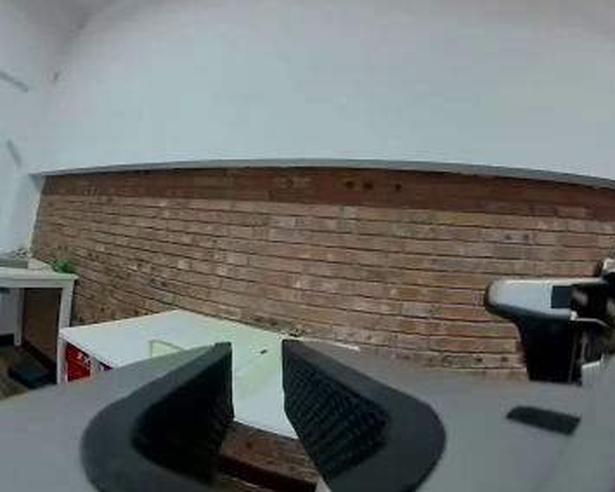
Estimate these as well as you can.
So how far away from us is the point at x=404, y=104 in this picture? Answer: About 88.3 cm
How far is the point at x=184, y=317 beyond the point at x=272, y=371 as seen from the camera? Answer: About 34.1 cm
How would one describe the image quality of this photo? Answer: Slightly soft, with wide-angle distortion
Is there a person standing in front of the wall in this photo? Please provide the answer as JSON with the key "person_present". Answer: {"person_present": "no"}
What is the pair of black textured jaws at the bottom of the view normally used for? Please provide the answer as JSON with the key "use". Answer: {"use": "gripping and holding objects"}
Need the camera-distance difference: the table at x=151, y=335 minus the point at x=123, y=381. Answer: About 65.9 cm
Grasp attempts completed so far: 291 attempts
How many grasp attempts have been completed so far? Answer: A total of 291 grasp attempts have been completed so far.
